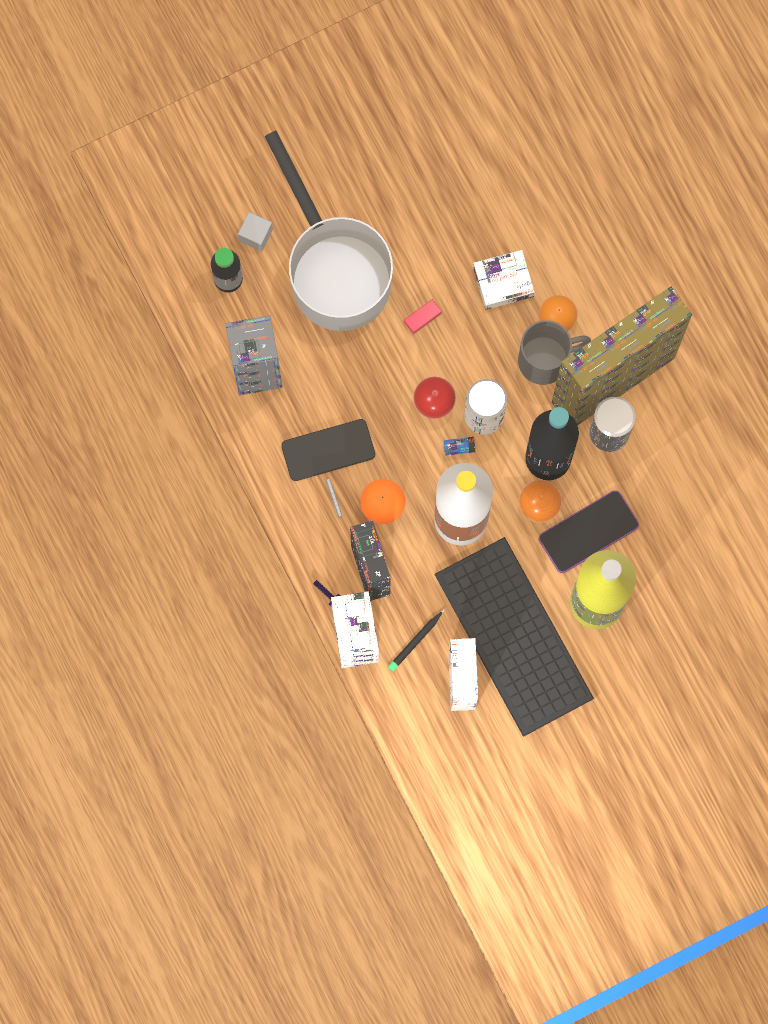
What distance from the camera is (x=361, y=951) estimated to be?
17.733 feet

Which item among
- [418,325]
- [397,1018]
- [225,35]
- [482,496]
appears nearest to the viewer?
[482,496]

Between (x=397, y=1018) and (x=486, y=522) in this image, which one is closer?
(x=486, y=522)

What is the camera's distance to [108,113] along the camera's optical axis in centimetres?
572.2

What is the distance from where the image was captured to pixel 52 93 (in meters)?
5.73

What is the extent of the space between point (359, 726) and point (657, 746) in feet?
3.13

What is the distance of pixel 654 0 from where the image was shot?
4911 millimetres

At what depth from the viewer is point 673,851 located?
4.63 metres

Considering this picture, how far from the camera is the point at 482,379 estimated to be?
15.297 ft

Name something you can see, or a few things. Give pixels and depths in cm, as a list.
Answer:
- can [612,424]: 464.4 cm

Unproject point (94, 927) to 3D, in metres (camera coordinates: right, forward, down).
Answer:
(-0.542, 5.414, 0.777)

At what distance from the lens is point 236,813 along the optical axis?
214.76 inches

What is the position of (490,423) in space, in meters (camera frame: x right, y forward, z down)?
(0.172, 4.685, -0.143)

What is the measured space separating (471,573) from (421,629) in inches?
4.81

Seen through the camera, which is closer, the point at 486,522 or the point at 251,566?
the point at 486,522

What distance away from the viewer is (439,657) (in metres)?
4.69

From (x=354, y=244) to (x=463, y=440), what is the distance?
0.38 m

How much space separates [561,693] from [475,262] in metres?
0.73
